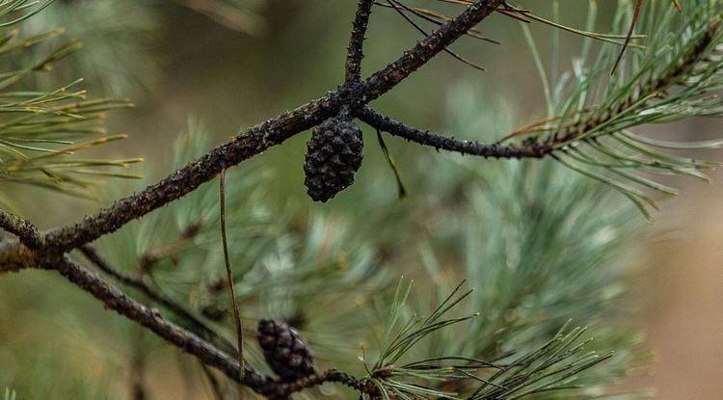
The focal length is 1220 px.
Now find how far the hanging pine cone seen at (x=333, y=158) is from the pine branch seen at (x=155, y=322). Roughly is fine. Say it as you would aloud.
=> one hundred nineteen millimetres
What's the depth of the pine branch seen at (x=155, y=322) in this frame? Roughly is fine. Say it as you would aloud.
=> five hundred thirty-four millimetres
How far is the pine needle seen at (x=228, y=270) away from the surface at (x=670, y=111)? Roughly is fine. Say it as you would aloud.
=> two hundred sixteen millimetres
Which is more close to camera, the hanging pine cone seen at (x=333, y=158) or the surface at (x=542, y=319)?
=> the hanging pine cone seen at (x=333, y=158)
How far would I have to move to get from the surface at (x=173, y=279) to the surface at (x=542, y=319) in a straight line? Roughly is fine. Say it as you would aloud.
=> two hundred thirteen millimetres
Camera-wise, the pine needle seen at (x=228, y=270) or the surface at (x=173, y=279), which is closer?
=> the pine needle seen at (x=228, y=270)
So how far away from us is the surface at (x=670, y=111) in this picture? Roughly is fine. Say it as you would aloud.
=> five hundred fifty-three millimetres
